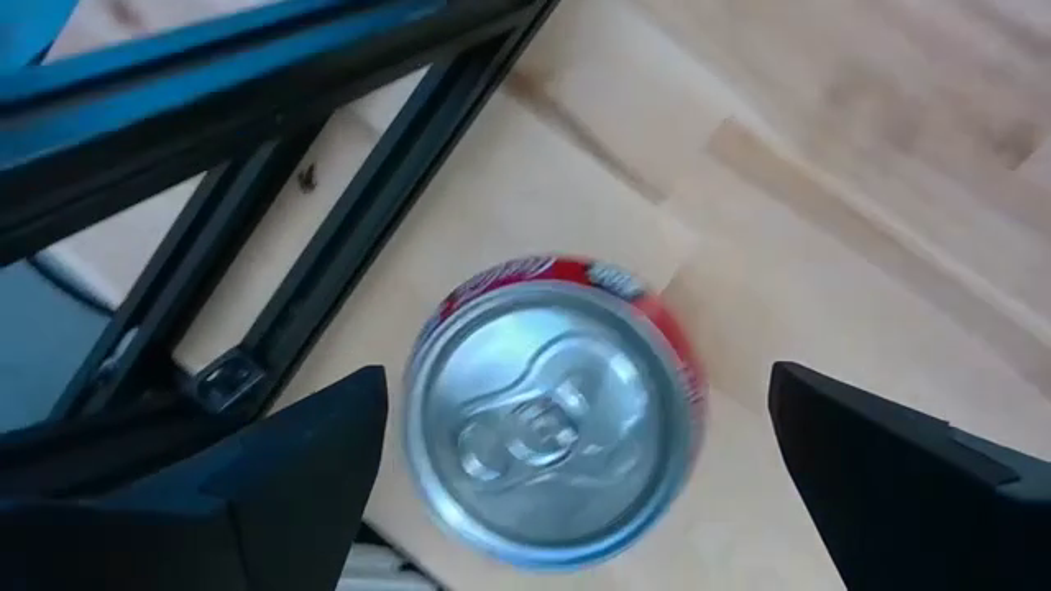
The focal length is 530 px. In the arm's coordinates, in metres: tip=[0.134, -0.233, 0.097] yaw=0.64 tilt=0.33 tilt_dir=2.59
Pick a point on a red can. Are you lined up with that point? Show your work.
Red can: pixel (550, 412)
Where the gripper would land: (578, 392)
Error right in the image ≈ -0.005 m
Error up in the image ≈ -0.001 m
Image right, in the arm's axes = (cos(yaw), sin(yaw)) = (cos(0.64), sin(0.64)) = (0.802, 0.597)
Image up, in the arm's axes = (-sin(yaw), cos(yaw)) = (-0.597, 0.802)
Move = error right × image right + error up × image up = -0.005 × (0.802, 0.597) + (-0.001) × (-0.597, 0.802) = (-0.003, -0.004) m
New position = tip + move = (0.134, -0.233) + (-0.003, -0.004) = (0.131, -0.237) m
Distance to move = √((-0.003)² + (-0.004)²) = 0.005 m
Lined up (within 0.02 m)? 0.005 < 0.02, so yes
